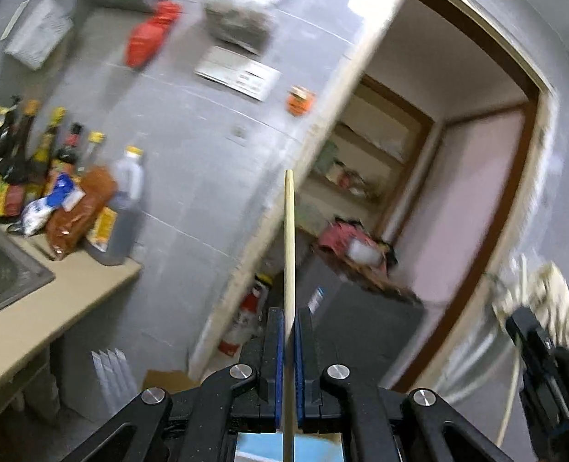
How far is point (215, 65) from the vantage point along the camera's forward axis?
1.807 feet

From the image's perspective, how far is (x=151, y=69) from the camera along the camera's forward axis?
0.546m

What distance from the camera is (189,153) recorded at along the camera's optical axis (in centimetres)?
58.9

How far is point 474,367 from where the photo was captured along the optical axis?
71.3cm

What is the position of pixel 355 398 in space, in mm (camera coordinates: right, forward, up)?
(19, 66, -46)

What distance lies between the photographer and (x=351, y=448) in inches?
2.06

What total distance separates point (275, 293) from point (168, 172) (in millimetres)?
1206

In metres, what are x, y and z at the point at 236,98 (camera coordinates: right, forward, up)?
(-0.107, 0.575, 0.298)

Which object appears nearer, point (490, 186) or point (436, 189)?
point (490, 186)

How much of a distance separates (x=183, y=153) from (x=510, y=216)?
39.30 inches

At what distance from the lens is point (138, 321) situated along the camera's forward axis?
2.086 ft

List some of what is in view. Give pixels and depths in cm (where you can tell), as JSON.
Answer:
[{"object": "beige counter", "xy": [31, 302]}, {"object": "thin pale wooden chopstick", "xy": [288, 246]}, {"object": "grey cabinet", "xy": [357, 310], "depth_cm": 106.7}, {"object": "open doorway", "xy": [444, 191], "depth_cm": 148.7}]

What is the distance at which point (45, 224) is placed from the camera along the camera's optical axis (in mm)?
446

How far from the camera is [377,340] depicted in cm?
111.6

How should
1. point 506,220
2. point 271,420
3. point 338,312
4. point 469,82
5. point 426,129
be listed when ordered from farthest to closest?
point 426,129 → point 469,82 → point 338,312 → point 506,220 → point 271,420

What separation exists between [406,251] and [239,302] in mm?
1289

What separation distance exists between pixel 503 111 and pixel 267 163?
1433mm

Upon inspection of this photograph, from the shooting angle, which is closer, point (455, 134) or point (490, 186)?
point (490, 186)
